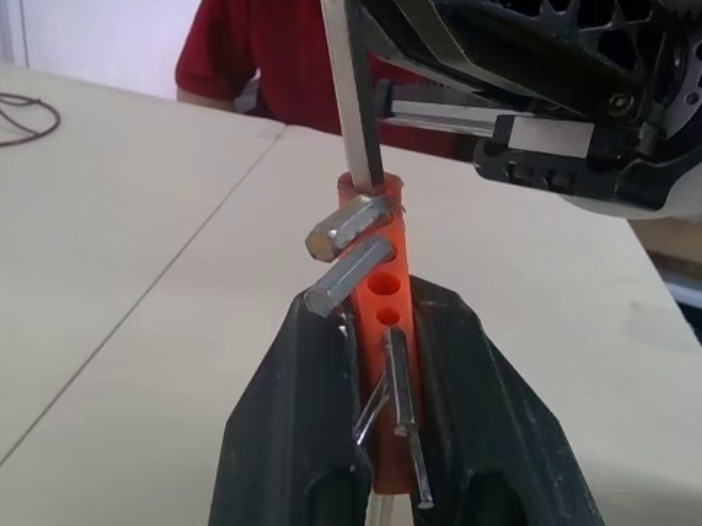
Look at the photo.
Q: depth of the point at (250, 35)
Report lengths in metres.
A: 0.844 metres.
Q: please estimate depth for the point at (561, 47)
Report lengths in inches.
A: 3.3 inches.
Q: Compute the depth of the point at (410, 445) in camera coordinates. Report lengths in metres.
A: 0.069 metres.
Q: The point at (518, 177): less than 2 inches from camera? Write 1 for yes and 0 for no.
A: 0
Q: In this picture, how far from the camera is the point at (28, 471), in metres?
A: 0.242 metres.
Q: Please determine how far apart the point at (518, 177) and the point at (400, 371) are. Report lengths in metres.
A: 0.064 metres.
